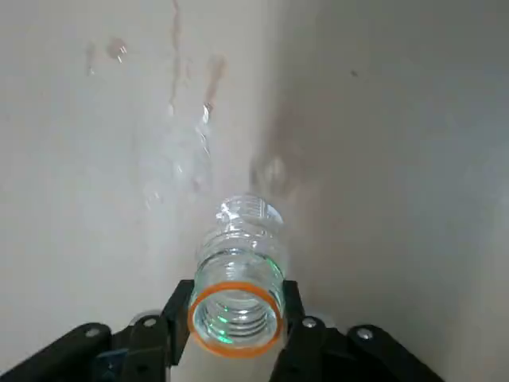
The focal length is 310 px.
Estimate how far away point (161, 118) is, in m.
0.259
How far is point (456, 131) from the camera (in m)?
0.247
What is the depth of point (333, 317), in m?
0.313
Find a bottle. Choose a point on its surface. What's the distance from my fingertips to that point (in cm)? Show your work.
Where the fingertips would meet: pixel (239, 295), depth ≈ 15.6 cm
Bottle: pixel (237, 302), depth ≈ 14.4 cm
Forward = object depth − fingertip depth = 14.4 − 15.6 = -1.2 cm
Right of the fingertips ≈ 0.0 cm
Down from the fingertips ≈ -0.1 cm
Total distance = √(forward² + right² + down²) = √((-1.2)² + 0.0² + (-0.1)²) = 1.2 cm
